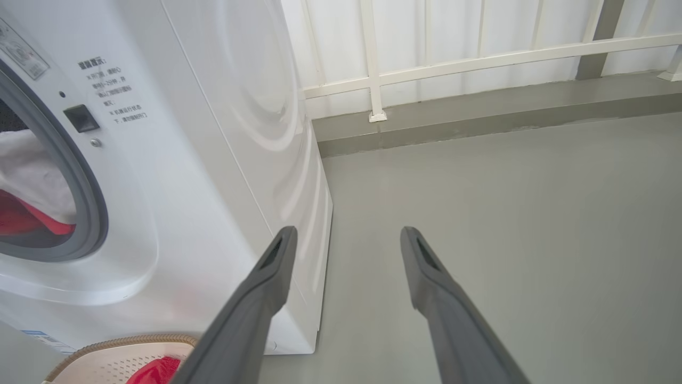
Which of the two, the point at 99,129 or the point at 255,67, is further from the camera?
the point at 255,67

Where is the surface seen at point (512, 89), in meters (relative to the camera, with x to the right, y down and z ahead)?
(0.763, -0.543, 1.132)

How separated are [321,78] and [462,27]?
56.4 centimetres

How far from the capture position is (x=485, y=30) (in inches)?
37.45

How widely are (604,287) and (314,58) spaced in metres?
1.116

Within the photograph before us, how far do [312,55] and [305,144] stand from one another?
657 millimetres

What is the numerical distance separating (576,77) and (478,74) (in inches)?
16.77

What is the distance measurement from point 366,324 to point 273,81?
477mm

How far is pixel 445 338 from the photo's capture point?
0.066m

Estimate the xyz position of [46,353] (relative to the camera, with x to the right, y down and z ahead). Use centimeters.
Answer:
(-72.2, 34.8, 60.7)

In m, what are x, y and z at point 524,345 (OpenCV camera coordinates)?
(0.317, 0.228, 0.438)

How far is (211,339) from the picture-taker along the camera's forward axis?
0.064 meters

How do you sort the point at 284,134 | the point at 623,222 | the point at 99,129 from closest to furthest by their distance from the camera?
the point at 99,129
the point at 284,134
the point at 623,222

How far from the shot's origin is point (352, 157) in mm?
1119

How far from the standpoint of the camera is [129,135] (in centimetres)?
21.3

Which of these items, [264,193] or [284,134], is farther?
[284,134]

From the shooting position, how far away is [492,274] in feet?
1.826

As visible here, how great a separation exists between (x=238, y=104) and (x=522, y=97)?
3.927 ft

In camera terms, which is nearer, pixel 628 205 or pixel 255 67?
pixel 255 67

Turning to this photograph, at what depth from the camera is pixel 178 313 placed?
1.305 feet

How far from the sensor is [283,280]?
0.089 m

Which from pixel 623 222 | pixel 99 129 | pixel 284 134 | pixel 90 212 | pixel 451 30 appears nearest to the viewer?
pixel 99 129

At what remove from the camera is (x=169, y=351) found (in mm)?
428
